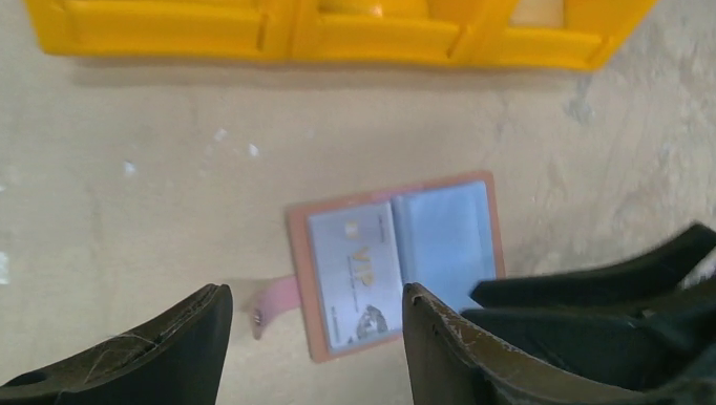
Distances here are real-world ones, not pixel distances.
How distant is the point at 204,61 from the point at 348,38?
85mm

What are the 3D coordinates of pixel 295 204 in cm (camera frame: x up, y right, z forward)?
(-0.1, -4.0, 28.6)

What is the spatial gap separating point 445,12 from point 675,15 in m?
0.269

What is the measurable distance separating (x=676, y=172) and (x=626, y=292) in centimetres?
26.1

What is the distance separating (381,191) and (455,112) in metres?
0.082

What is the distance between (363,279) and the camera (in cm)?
30.7

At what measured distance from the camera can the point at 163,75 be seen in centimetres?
25.3

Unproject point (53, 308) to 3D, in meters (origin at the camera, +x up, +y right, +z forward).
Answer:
(-0.058, -0.166, 0.234)

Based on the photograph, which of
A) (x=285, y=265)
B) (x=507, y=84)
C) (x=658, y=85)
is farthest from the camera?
(x=658, y=85)

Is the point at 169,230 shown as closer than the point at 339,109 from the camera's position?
Yes

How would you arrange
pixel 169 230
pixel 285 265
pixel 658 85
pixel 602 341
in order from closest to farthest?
pixel 602 341 < pixel 169 230 < pixel 285 265 < pixel 658 85

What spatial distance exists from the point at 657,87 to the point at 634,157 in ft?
0.225

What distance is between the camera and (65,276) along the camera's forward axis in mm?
236

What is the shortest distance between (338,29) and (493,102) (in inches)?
5.96

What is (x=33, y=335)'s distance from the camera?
9.08 inches

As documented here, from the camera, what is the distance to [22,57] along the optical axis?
226 millimetres

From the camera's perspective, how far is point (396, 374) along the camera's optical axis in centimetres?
32.0

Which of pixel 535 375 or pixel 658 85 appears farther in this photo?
pixel 658 85

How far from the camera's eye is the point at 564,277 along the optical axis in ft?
0.817

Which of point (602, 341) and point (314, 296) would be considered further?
point (314, 296)

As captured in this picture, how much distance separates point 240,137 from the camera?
0.892 feet

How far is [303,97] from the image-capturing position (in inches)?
11.28

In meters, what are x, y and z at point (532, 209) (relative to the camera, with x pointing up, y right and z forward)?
(-0.006, 0.138, 0.364)
